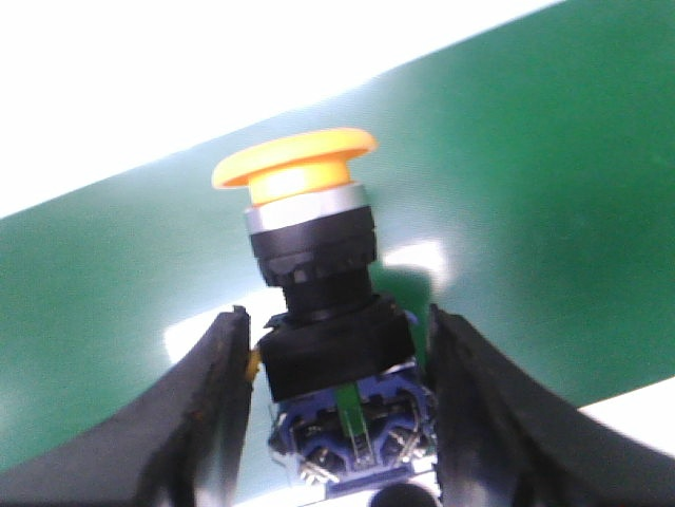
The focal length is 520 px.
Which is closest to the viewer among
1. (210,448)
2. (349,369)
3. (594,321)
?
(210,448)

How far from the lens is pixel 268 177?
118 millimetres

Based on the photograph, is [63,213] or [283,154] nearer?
[283,154]

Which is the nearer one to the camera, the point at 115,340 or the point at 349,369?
the point at 349,369

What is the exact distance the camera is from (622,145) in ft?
0.69

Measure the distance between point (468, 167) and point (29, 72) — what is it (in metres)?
0.23

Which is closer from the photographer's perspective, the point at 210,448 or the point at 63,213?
the point at 210,448

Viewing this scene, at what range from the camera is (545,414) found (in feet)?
0.26

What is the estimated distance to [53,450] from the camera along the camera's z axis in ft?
0.23

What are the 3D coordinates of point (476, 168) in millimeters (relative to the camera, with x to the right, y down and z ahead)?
(56, -25, 212)

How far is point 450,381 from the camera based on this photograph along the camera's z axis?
0.11 metres

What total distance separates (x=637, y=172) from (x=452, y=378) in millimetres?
149

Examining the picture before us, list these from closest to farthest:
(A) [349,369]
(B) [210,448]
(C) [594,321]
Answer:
(B) [210,448] < (A) [349,369] < (C) [594,321]

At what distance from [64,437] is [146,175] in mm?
115

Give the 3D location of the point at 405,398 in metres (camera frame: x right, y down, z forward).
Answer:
(0.015, 0.038, 0.118)

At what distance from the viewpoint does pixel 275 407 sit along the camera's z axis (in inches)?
5.34

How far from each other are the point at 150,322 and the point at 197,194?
5.7 cm

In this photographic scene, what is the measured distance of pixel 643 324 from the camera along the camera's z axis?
0.665 feet

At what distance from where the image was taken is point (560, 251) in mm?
208

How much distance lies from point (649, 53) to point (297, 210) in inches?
7.04

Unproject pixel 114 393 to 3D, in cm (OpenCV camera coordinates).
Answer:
(-9.4, 6.8, 21.8)

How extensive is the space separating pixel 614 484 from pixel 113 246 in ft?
0.68

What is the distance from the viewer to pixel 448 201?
0.696 ft
